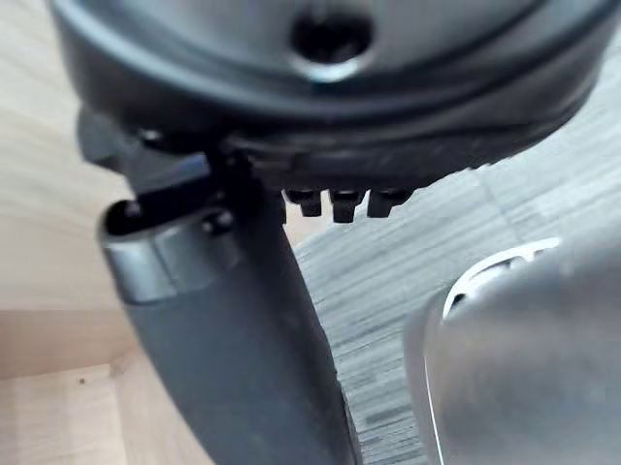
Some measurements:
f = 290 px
In this image, the depth of the surface at (402, 117) is roughly 5.1 cm.
In camera coordinates, the surface at (313, 174) has a depth of 6.5 cm.
The camera sees the surface at (556, 163) at a depth of 50.8 cm.
In the comparison between the surface at (450, 152) and the surface at (51, 275), the closer to the camera is the surface at (450, 152).
Comparing how far the surface at (114, 434) and the surface at (160, 230) are from the camera, the farther is the surface at (114, 434).
Measured in 3D, the distance from the surface at (51, 275) to the surface at (114, 434) is 28.3 cm.
